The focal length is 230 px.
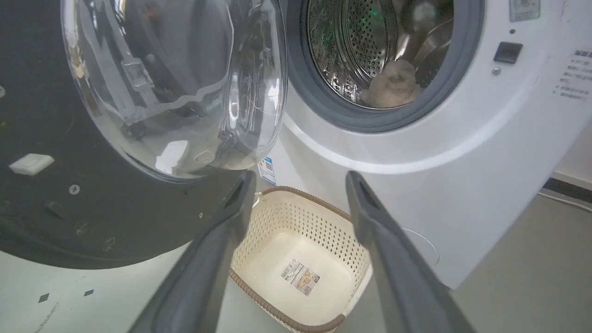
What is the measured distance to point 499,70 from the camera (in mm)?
263

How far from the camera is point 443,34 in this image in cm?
56.7

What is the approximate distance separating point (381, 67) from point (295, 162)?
0.429 metres

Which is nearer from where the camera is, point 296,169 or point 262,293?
point 262,293

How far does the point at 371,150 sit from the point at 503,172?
0.677 feet

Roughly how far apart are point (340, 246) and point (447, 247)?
0.222 meters

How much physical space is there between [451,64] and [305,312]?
0.523 metres

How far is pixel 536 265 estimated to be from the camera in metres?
0.521

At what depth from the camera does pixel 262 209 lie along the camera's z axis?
57.7cm

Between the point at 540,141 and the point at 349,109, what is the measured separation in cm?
30.3

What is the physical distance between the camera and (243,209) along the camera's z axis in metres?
0.088

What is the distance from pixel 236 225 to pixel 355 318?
1.692ft

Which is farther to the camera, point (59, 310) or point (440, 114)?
point (59, 310)

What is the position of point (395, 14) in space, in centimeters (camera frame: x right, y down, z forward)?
(28.4, -42.6, 62.0)

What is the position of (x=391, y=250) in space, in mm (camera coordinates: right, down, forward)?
(30, 26, 70)

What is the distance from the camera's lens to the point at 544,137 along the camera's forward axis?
251 millimetres

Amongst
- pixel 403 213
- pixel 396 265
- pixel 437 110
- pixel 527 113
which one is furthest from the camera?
pixel 403 213

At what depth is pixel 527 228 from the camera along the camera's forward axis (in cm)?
60.2

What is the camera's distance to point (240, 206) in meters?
0.087

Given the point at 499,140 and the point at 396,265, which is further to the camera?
the point at 499,140

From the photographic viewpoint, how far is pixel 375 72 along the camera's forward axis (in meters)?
0.741

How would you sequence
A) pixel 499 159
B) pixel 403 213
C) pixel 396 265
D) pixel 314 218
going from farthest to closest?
1. pixel 314 218
2. pixel 403 213
3. pixel 499 159
4. pixel 396 265

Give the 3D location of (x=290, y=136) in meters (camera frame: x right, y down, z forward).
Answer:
(-0.010, -0.073, 0.571)
